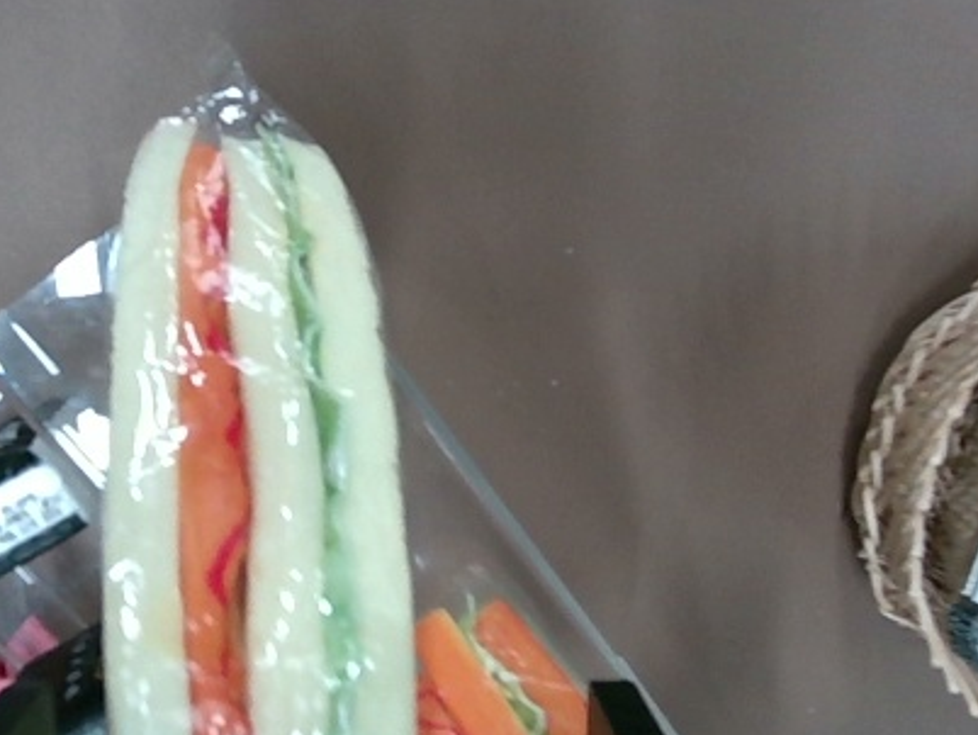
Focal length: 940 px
how much sideways and how much vertical for the gripper to target the sandwich at 251,543
0.013 m to the left, then 0.024 m up
